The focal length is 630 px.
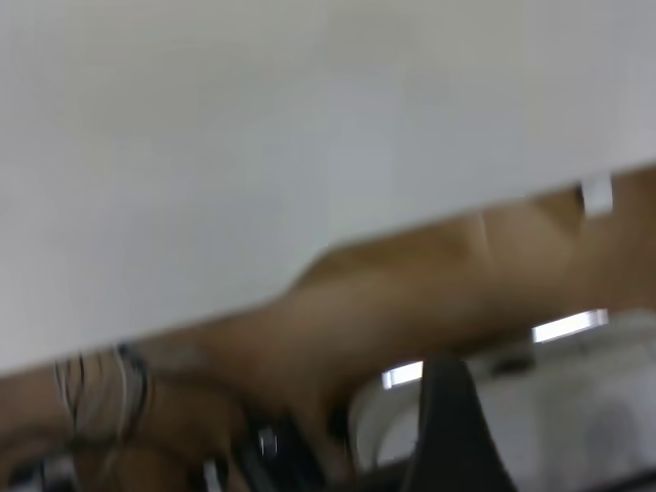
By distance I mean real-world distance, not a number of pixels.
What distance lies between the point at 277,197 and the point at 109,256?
0.118 metres

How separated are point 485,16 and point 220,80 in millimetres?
194

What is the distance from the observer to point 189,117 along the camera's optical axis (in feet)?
1.405

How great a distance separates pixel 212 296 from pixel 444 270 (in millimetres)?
219

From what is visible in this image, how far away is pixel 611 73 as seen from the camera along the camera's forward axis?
1.520ft

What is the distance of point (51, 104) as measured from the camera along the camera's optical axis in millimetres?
419

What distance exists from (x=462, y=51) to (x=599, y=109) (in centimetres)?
10.9

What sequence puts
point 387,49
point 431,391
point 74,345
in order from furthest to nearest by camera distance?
point 387,49 > point 74,345 > point 431,391

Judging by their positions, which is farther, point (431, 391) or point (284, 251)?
point (284, 251)

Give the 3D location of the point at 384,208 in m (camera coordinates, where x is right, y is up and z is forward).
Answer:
(0.035, 0.032, 0.440)

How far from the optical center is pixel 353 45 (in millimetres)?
443

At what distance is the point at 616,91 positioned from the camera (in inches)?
18.23

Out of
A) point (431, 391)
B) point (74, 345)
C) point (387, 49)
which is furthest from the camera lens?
point (387, 49)

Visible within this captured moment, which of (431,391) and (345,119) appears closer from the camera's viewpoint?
(431,391)

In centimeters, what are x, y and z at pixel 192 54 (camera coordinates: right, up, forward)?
(-9.7, 13.6, 43.1)

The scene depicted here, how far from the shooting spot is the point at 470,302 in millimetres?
551

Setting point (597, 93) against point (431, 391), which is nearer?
point (431, 391)

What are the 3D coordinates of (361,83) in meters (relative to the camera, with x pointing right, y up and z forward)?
(0.018, 0.120, 0.442)

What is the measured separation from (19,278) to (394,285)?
289mm

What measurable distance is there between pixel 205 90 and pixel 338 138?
0.096 meters

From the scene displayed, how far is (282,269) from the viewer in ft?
1.409

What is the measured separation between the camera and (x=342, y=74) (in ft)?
1.447

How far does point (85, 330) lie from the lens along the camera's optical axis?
0.414 meters
